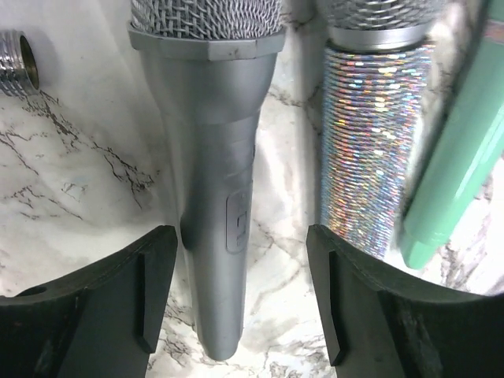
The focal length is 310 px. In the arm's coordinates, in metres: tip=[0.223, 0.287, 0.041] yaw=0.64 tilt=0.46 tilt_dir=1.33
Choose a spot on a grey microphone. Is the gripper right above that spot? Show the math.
Grey microphone: at (209, 51)
Going straight down, the gripper lands at: (241, 231)
Offset right in the image ≈ -0.012 m
Offset up in the image ≈ 0.084 m
Image right, in the arm's axes = (cos(yaw), sin(yaw)) = (cos(0.64), sin(0.64)) = (0.802, 0.597)
Image up, in the arm's axes = (-sin(yaw), cos(yaw)) = (-0.597, 0.802)
Move = offset right · image right + offset up · image up = -0.012 · (0.802, 0.597) + 0.084 · (-0.597, 0.802) = (-0.060, 0.060) m
Goal = tip + move = (0.223, 0.287) + (-0.060, 0.060) = (0.163, 0.347) m
Length of the move = √((-0.060)² + 0.060²) = 0.085 m
Lined up (within 0.02 m)? 0.085 ≥ 0.02, so no
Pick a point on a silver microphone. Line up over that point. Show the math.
Silver microphone: at (376, 50)
Going straight down, the gripper lands at: (241, 231)
Offset right in the image ≈ 0.048 m
Offset up in the image ≈ 0.080 m
Image right, in the arm's axes = (cos(yaw), sin(yaw)) = (cos(0.64), sin(0.64)) = (0.802, 0.597)
Image up, in the arm's axes = (-sin(yaw), cos(yaw)) = (-0.597, 0.802)
Move = offset right · image right + offset up · image up = 0.048 · (0.802, 0.597) + 0.080 · (-0.597, 0.802) = (-0.009, 0.093) m
Goal = tip + move = (0.223, 0.287) + (-0.009, 0.093) = (0.214, 0.380) m
Length of the move = √((-0.009)² + 0.093²) = 0.093 m
Lined up before moving (within 0.02 m)? 0.093 ≥ 0.02, so no
